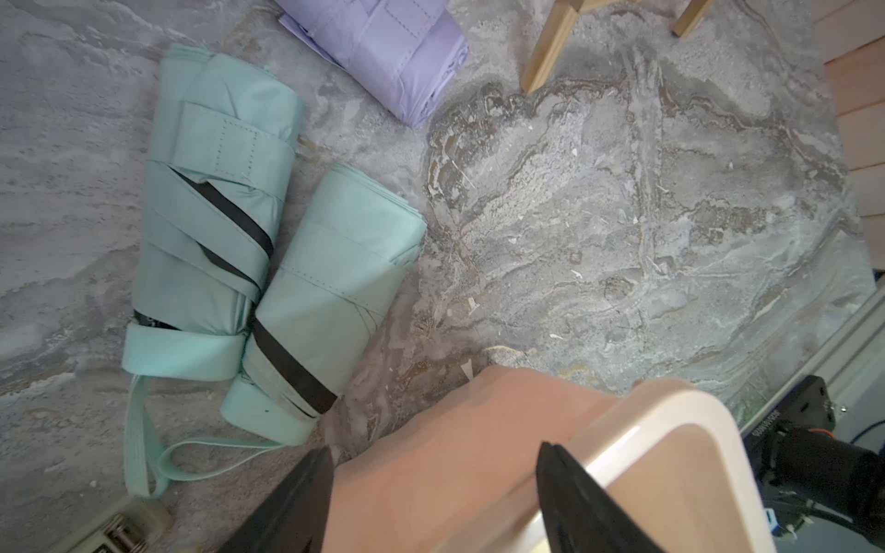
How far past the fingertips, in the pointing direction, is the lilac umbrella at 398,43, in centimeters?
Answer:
Roughly 15.8 cm
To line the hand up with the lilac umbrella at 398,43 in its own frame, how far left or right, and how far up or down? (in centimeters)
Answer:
Left by 2.1 cm, up by 12.3 cm
